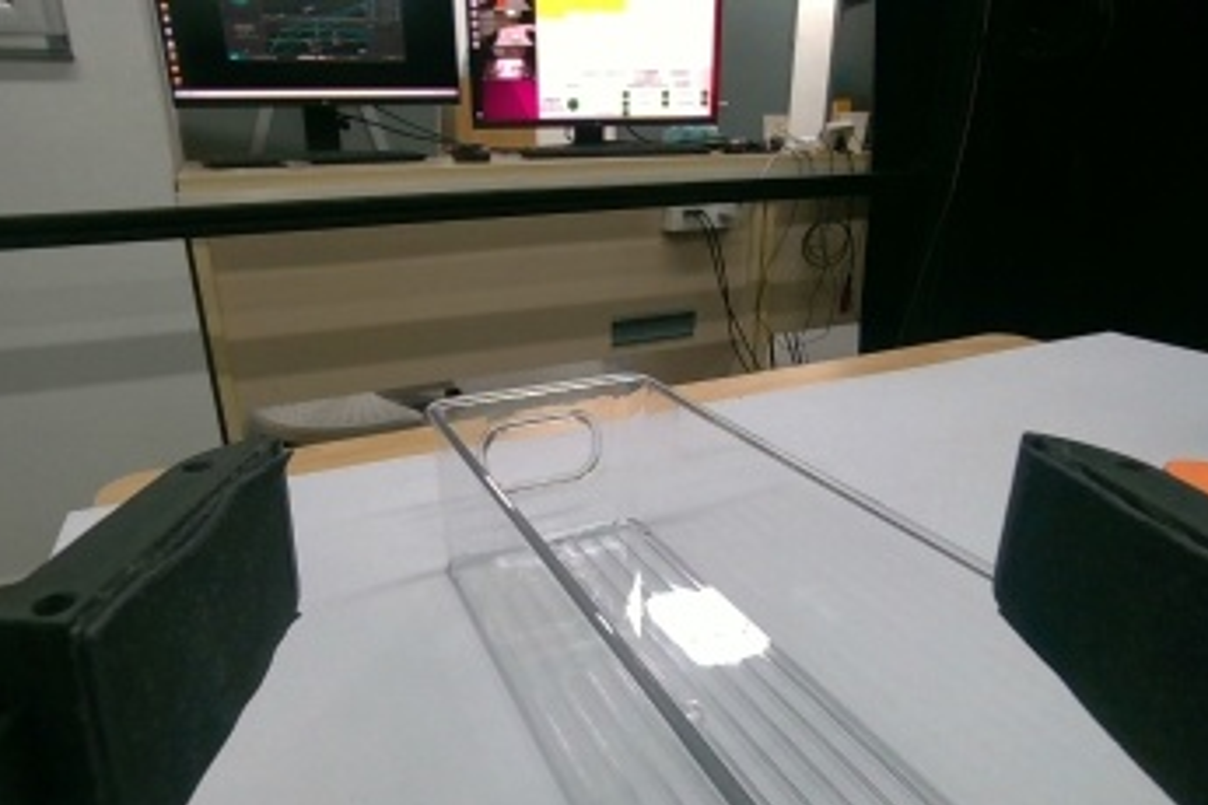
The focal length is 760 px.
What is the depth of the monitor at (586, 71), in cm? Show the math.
Real size ≈ 63.1 cm
Edges: (470, 71), (719, 71)
Apparent size = 719 - 470 = 249 px
Depth = focal length × real size / apparent size = 760 × 63.1 / 249 = 192.6 cm
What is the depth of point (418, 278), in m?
1.492
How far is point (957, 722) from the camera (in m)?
0.236
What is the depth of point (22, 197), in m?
1.168
